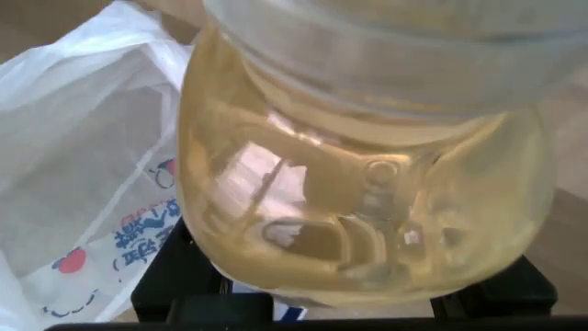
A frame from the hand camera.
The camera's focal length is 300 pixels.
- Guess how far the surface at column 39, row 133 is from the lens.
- 295 mm
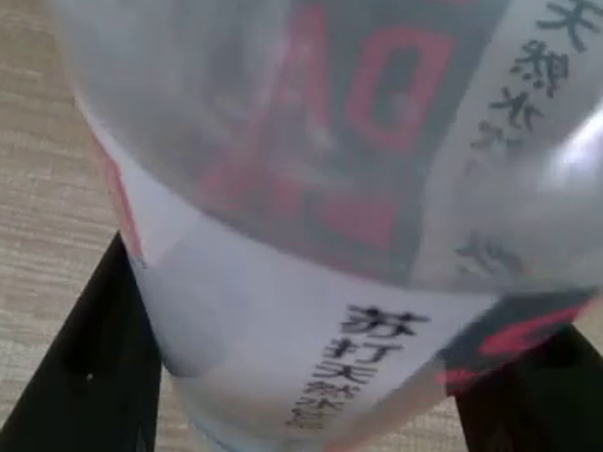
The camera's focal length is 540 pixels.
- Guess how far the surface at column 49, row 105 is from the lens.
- 202 mm
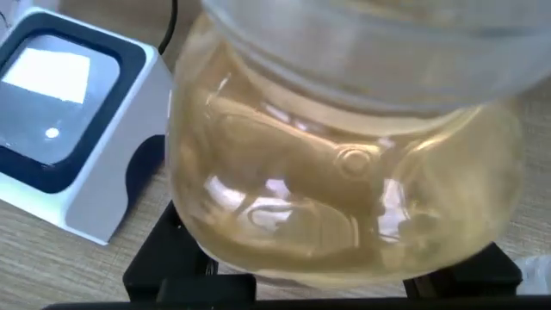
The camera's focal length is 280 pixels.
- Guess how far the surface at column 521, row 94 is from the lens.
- 220 mm
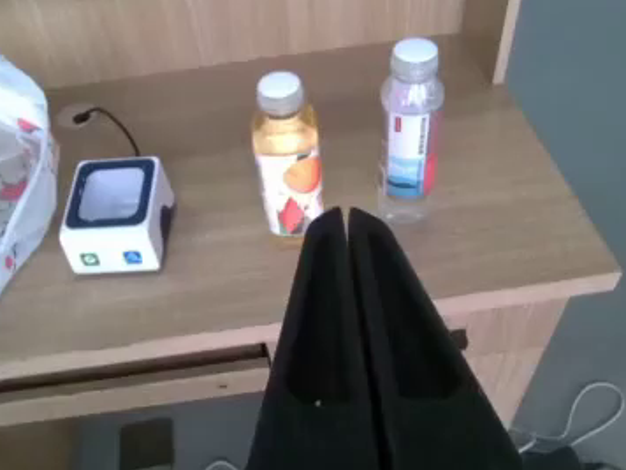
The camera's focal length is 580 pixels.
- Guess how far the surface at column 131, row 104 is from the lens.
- 778 mm
